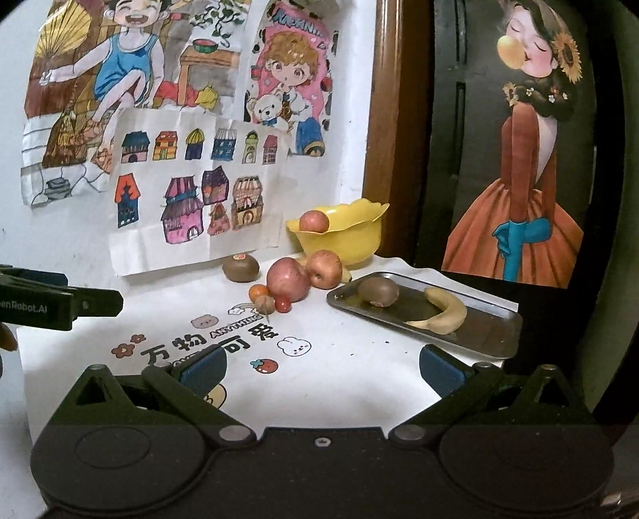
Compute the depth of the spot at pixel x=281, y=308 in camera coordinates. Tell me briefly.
Around 435 mm.
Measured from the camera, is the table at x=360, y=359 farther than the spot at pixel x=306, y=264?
No.
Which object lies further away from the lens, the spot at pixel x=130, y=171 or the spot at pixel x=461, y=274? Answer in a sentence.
That's the spot at pixel x=461, y=274.
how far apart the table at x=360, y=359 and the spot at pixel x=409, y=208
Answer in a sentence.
I'd say 617 mm.
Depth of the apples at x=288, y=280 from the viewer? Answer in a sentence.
The camera is 444 mm from the apples at x=288, y=280.
